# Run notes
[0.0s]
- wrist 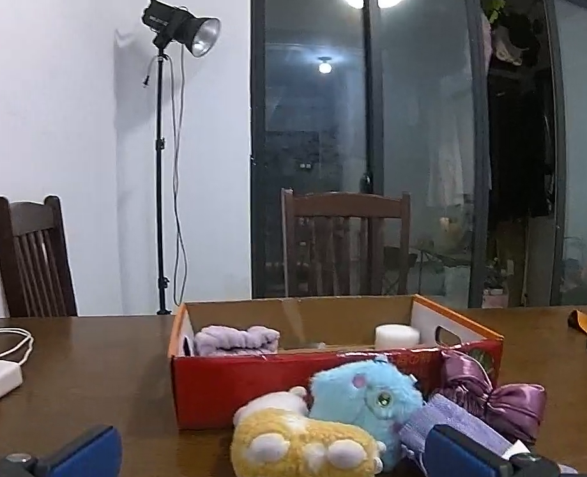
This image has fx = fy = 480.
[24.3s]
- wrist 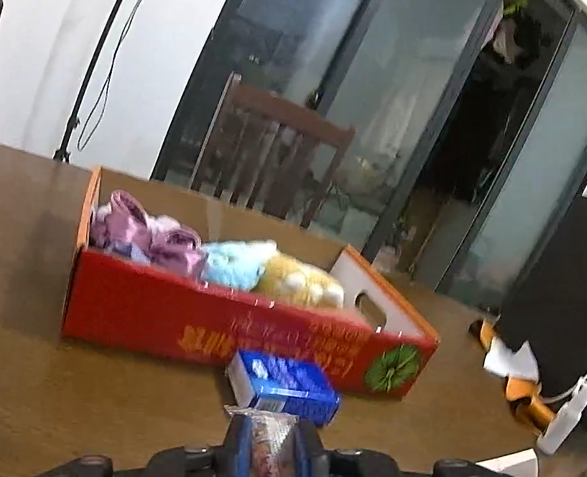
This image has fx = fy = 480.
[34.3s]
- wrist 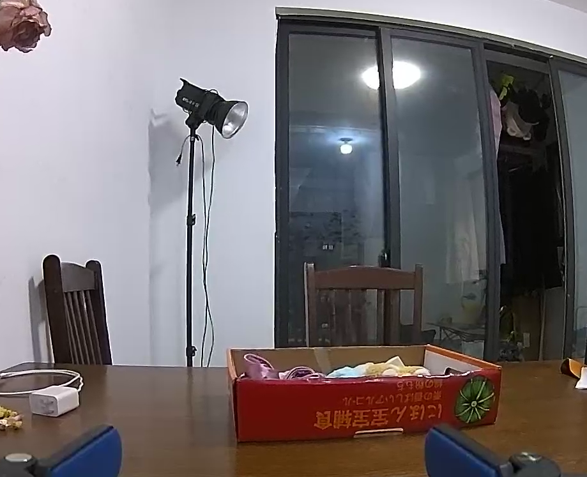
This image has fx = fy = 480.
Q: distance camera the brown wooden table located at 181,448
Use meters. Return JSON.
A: {"estimate_m": 0.45}
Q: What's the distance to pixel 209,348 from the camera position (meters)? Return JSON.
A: {"estimate_m": 2.17}
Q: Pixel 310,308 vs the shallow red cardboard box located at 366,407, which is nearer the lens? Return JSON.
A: {"estimate": "shallow red cardboard box located at 366,407"}
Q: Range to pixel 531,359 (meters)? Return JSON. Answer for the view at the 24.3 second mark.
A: {"estimate_m": 0.70}
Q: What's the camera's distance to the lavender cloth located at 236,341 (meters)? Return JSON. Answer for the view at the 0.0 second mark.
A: {"estimate_m": 0.55}
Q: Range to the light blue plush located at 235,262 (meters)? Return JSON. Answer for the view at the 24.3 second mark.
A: {"estimate_m": 0.45}
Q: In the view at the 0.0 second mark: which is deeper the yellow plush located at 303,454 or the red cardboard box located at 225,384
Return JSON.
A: {"estimate": "red cardboard box"}
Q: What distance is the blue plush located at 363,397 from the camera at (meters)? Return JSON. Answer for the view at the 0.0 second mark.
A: {"estimate_m": 0.34}
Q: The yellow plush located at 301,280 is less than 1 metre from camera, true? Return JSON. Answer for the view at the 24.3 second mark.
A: {"estimate": true}
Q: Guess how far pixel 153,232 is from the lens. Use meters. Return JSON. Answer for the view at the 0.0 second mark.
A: {"estimate_m": 2.06}
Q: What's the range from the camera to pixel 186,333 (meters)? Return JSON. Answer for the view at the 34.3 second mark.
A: {"estimate_m": 2.17}
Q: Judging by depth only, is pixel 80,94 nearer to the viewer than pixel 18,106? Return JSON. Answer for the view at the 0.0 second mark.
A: {"estimate": false}
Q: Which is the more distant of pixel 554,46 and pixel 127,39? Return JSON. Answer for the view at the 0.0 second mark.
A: {"estimate": "pixel 554,46"}
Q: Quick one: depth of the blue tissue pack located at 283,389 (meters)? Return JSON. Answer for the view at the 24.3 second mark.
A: {"estimate_m": 0.32}
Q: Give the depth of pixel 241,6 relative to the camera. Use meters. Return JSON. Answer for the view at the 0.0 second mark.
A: {"estimate_m": 2.04}
